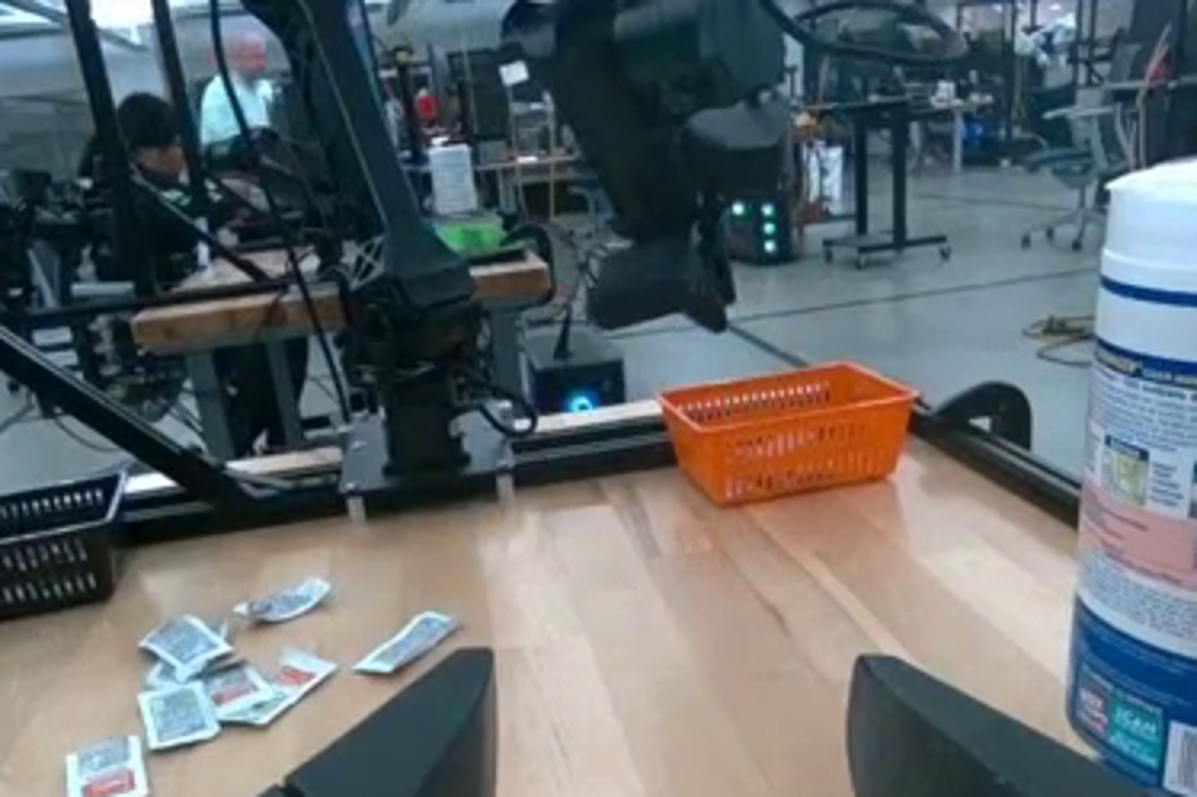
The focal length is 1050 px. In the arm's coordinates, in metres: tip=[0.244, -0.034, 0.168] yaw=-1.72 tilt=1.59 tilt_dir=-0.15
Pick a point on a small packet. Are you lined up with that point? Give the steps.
Small packet: at (107, 766)
Where the gripper would land if lowered straight down: below the picture
Offset right in the picture: about -0.234 m
Offset up in the picture: about 0.304 m
Picture right, in the arm's axes = (cos(yaw), sin(yaw)) = (cos(-1.72), sin(-1.72)) = (-0.149, -0.989)
Picture up, in the arm's axes = (-sin(yaw), cos(yaw)) = (0.989, -0.149)
Move = offset right * picture right + offset up * picture up = -0.234 * (-0.149, -0.989) + 0.304 * (0.989, -0.149) = (0.336, 0.186) m
Goal = tip + move = (0.244, -0.034) + (0.336, 0.186) = (0.580, 0.152) m
Length of the move = sqrt(0.336^2 + 0.186^2) = 0.384 m
Lined up (within 0.02 m)? 0.384 >= 0.02, so no
